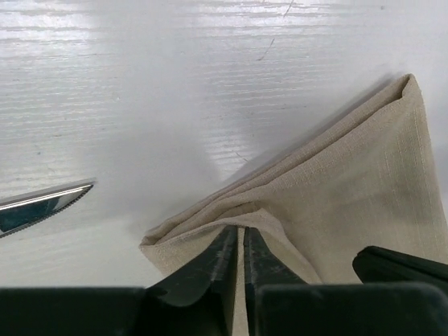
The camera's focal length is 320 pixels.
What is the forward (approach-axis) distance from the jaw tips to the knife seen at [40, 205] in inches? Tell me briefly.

Roughly 0.3 in.

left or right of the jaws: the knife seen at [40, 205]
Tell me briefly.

Looks like left.

